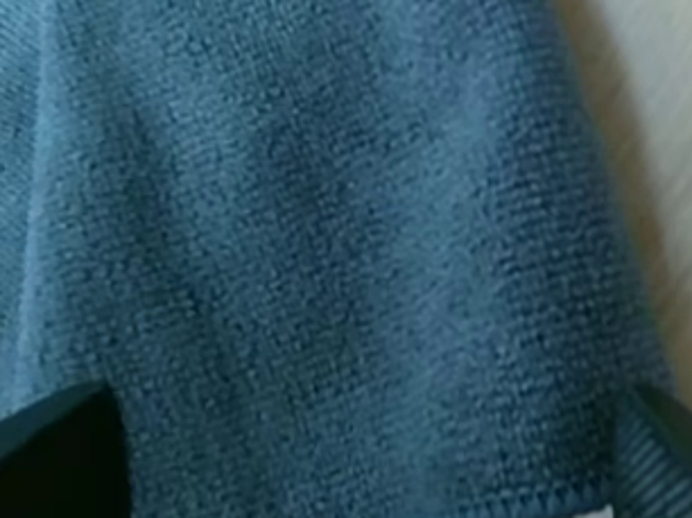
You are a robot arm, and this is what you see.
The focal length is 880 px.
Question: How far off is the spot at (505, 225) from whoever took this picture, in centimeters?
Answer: 13.4

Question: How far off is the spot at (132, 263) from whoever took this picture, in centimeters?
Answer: 16.4

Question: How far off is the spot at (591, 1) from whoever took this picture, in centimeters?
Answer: 14.4

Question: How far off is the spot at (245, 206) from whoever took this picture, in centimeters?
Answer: 16.0

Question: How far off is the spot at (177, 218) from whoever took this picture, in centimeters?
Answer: 16.5

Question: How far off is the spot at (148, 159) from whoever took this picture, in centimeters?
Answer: 16.7

